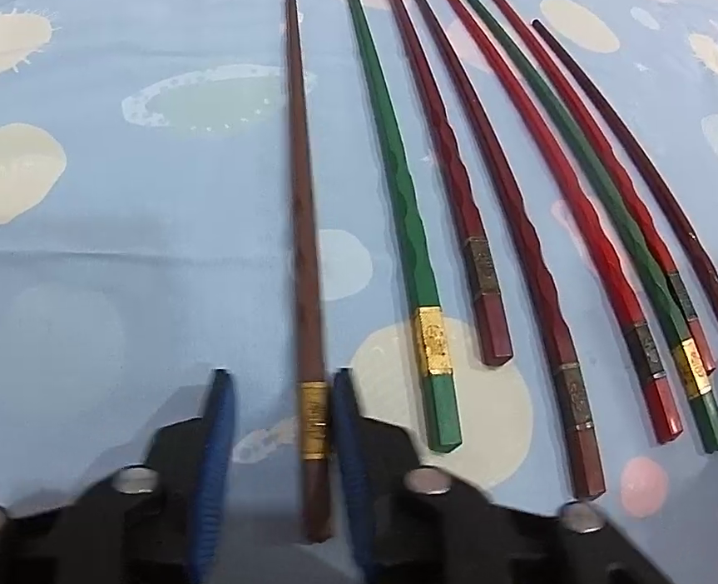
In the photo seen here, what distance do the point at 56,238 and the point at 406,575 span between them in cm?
13.6

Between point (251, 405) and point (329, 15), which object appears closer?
point (251, 405)

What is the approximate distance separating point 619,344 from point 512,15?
0.179 metres

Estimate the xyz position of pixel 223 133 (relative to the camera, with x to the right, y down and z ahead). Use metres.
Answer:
(-0.047, -0.055, 0.167)

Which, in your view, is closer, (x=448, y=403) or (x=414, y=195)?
(x=448, y=403)

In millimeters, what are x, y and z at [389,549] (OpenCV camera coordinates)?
(6, 39, 71)

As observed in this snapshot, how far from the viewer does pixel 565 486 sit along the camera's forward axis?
0.128 metres

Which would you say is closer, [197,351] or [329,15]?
[197,351]

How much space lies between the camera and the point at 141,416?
4.69 inches

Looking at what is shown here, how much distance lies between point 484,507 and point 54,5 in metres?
0.275

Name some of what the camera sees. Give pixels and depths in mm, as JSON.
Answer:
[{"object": "brown chopstick", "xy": [303, 243], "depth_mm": 150}]

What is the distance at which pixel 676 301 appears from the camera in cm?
16.2

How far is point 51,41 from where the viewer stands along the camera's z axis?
0.181m

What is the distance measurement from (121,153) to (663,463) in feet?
0.678

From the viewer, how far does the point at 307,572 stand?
109 millimetres

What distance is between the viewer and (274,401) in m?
0.128

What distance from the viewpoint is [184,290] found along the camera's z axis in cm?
13.8

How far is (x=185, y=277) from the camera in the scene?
0.140 m
